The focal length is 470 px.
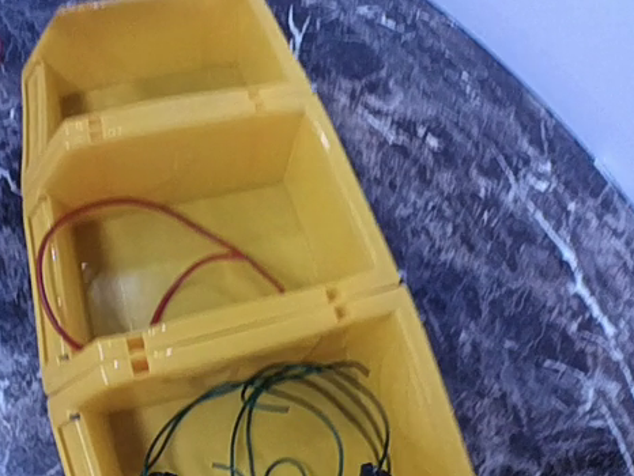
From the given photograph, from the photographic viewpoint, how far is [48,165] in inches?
8.64

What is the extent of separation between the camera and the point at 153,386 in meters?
0.209

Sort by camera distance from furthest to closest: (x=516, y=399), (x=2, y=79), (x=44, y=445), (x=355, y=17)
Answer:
(x=355, y=17) > (x=2, y=79) > (x=516, y=399) > (x=44, y=445)

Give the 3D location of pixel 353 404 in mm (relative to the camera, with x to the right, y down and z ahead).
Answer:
(22, 95, 257)

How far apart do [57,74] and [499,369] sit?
37.8cm

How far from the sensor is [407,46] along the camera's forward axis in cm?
42.9

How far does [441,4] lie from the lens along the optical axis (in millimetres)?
511

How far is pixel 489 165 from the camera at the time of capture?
0.378 m

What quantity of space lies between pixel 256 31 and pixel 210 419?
9.70 inches

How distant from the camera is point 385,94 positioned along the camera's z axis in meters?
0.388

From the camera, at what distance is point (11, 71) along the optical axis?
31.8 cm

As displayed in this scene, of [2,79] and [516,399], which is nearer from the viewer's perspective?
[516,399]

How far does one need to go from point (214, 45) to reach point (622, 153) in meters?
0.422

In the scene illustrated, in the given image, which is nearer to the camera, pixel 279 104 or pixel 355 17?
pixel 279 104

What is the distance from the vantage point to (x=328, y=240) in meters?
0.264

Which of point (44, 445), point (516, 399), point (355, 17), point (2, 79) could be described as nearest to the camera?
point (44, 445)

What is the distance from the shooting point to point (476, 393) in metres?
0.282

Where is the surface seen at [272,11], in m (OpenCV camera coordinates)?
(-0.038, -0.218, 0.412)

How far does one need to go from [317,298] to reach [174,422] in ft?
0.359

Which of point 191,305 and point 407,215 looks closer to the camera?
point 191,305

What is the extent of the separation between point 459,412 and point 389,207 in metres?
0.149

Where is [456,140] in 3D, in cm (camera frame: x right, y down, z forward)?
(12.0, -8.3, 38.2)

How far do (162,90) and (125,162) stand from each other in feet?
0.403
